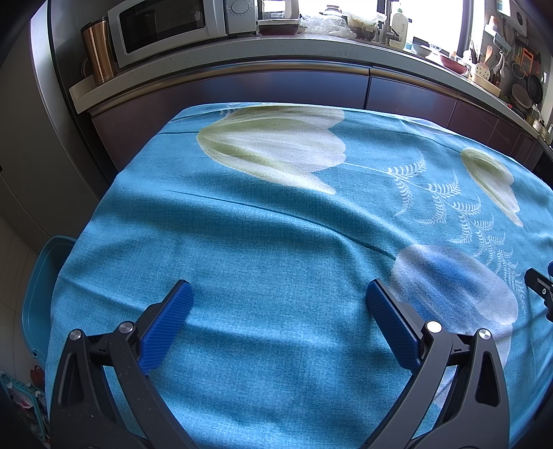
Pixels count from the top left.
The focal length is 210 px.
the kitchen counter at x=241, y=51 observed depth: 32.3 centimetres
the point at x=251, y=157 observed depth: 17.8 centimetres
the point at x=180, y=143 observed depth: 20.1 centimetres
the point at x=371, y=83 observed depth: 39.4 centimetres
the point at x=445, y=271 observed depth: 11.2 centimetres
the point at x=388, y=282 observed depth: 11.2 centimetres
